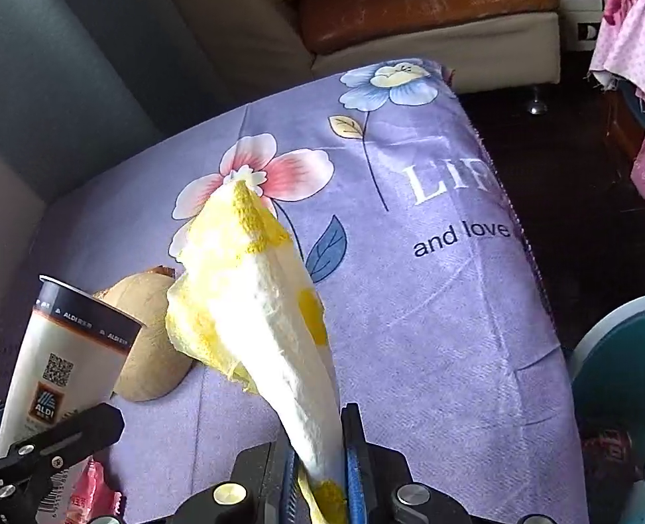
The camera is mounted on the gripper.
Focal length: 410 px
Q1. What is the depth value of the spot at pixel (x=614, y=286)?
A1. 69.1 centimetres

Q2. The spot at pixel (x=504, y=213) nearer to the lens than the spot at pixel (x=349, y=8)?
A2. yes

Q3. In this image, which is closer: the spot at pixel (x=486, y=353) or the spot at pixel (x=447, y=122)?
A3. the spot at pixel (x=486, y=353)

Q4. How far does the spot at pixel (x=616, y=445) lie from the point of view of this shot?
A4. 32.0 centimetres

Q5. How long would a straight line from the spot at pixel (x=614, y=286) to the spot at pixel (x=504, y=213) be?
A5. 64.6 centimetres

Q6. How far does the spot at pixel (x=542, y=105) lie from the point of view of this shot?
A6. 102.3 centimetres

